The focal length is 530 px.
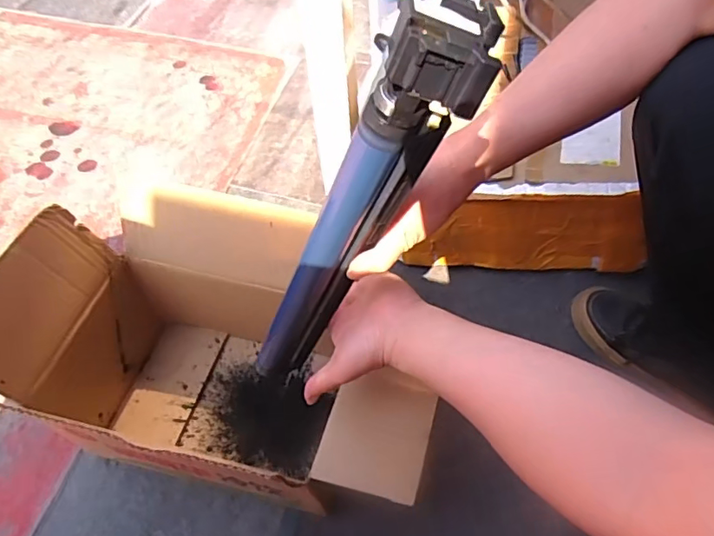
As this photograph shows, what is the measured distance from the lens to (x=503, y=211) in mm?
657

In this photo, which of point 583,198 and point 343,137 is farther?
point 343,137

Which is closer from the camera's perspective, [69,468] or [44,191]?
[69,468]

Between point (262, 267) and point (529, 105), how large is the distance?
349 mm

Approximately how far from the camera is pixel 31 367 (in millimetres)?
570

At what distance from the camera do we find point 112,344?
0.685 metres

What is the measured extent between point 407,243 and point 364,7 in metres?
1.033

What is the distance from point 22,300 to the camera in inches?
22.49

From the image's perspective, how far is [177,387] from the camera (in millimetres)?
717

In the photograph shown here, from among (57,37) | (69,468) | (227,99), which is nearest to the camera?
(69,468)

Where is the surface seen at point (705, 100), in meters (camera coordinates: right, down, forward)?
(0.243, -0.116, 0.345)

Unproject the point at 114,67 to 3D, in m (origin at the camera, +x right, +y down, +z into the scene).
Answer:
(-0.469, -0.391, 1.139)

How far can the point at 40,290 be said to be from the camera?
586 mm

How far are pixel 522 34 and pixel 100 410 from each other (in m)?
0.812

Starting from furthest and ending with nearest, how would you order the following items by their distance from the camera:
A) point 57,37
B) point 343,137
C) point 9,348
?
point 57,37 → point 343,137 → point 9,348

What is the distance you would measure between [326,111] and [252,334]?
1.467ft

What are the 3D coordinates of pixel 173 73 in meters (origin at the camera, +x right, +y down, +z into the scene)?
(-0.357, -0.384, 1.135)

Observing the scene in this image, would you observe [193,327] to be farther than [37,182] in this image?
No

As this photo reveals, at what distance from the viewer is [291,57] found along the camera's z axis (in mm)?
1141

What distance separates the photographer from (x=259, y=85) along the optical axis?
1101mm

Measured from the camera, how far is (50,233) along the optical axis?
1.945ft

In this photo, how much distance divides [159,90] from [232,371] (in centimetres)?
64.7
